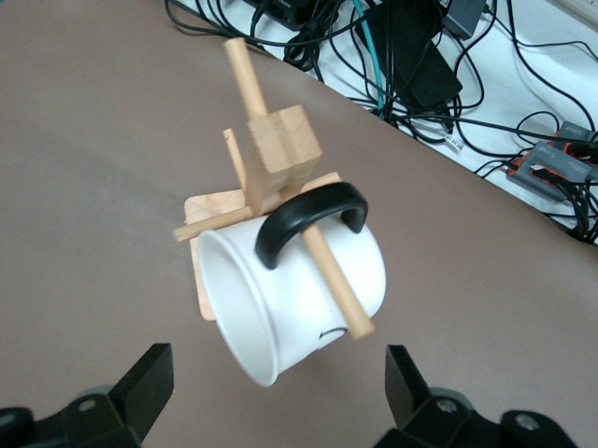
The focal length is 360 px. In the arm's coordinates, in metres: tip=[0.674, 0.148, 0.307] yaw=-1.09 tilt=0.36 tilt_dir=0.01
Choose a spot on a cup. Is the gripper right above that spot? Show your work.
Cup: pixel (277, 315)
Spot straight below the gripper: (275, 359)
Gap right in the picture: about 0.000 m
Gap up in the picture: about 0.022 m
Picture right, in the arm's axes = (cos(yaw), sin(yaw)) = (cos(-1.09), sin(-1.09)) = (0.462, -0.887)
Picture up, in the arm's axes = (-sin(yaw), cos(yaw)) = (0.887, 0.462)
Move = gap right * picture right + gap up * picture up = 0.000 * (0.462, -0.887) + 0.022 * (0.887, 0.462) = (0.020, 0.010) m
New position = tip + move = (0.674, 0.148) + (0.020, 0.010) = (0.694, 0.158) m
Length of the move = sqrt(0.020^2 + 0.010^2) = 0.022 m
Lined up (within 0.02 m)? 0.022 >= 0.02, so no
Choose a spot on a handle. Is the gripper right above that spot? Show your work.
Handle: pixel (329, 200)
Spot straight below the gripper: (275, 359)
Gap right in the picture: about 0.022 m
Gap up in the picture: about 0.074 m
Picture right, in the arm's axes = (cos(yaw), sin(yaw)) = (cos(-1.09), sin(-1.09)) = (0.462, -0.887)
Picture up, in the arm's axes = (-sin(yaw), cos(yaw)) = (0.887, 0.462)
Move = gap right * picture right + gap up * picture up = 0.022 * (0.462, -0.887) + 0.074 * (0.887, 0.462) = (0.076, 0.015) m
New position = tip + move = (0.674, 0.148) + (0.076, 0.015) = (0.750, 0.163) m
Length of the move = sqrt(0.076^2 + 0.015^2) = 0.077 m
Lined up (within 0.02 m)? 0.077 >= 0.02, so no
